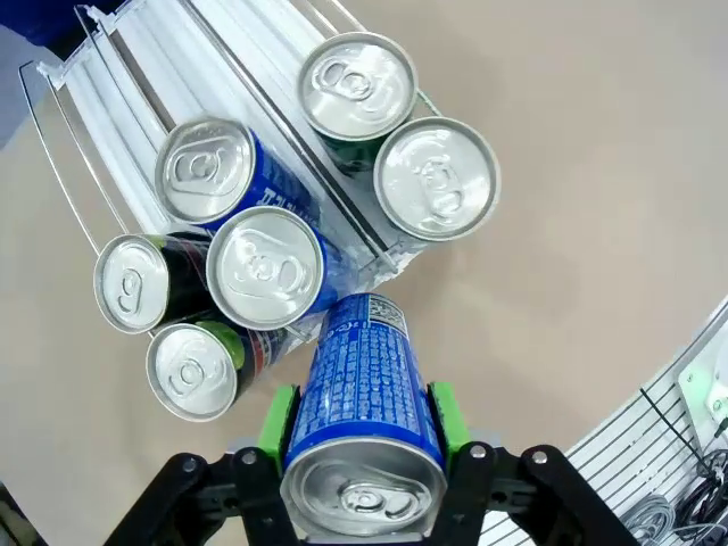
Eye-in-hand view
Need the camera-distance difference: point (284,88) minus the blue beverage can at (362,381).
Point (284,88) is farther by 0.170 meters.
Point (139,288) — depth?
Somewhere near 0.188 meters.
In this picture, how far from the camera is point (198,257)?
Its depth is about 0.219 meters.
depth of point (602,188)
That's 0.297 meters.
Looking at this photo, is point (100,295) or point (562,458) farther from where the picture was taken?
Point (100,295) is the more distant one.
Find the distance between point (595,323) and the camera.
Its depth is about 0.306 meters.
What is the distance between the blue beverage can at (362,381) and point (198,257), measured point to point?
That's roughly 0.138 meters.
